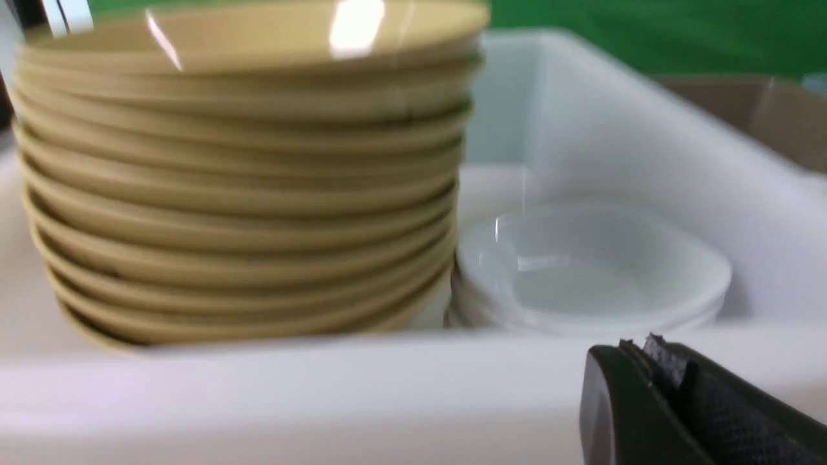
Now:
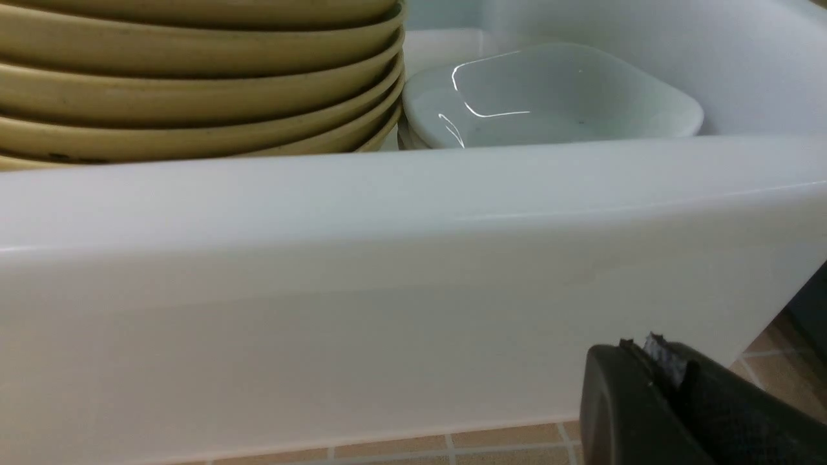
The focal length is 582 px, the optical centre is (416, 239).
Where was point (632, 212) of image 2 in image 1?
hidden
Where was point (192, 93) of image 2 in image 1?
[283, 266]
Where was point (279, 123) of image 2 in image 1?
[350, 285]
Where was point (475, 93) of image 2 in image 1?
[518, 244]
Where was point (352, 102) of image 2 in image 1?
[412, 263]
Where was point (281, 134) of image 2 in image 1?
[351, 294]
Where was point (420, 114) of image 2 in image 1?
[470, 265]
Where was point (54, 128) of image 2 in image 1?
[169, 294]
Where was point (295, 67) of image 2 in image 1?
[366, 240]
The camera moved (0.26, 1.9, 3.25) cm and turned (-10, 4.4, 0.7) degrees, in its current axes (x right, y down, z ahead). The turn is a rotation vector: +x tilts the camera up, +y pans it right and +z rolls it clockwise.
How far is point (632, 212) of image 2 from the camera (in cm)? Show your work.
Same point in image 1: hidden, so can't triangulate
Depth ≈ 12.9 cm
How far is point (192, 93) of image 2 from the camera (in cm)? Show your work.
Same point in image 1: (283, 266)
Lens distortion: small
Corrected for the turn = (283, 266) rotated by (10, -4.4, -0.7) degrees = (234, 165)
Parallax in y = 165 − 93 = 72 px
Pixels from centre = 165 − 239 = -74 px
Depth = (focal length × move down − pixels from centre × move ahead) ÷ parallax = (582 × 1.9 − (-74) × 3.25) ÷ 72 = (1105.8 − (-240.5)) ÷ 72 = 1346.3 ÷ 72 = 18.7 cm
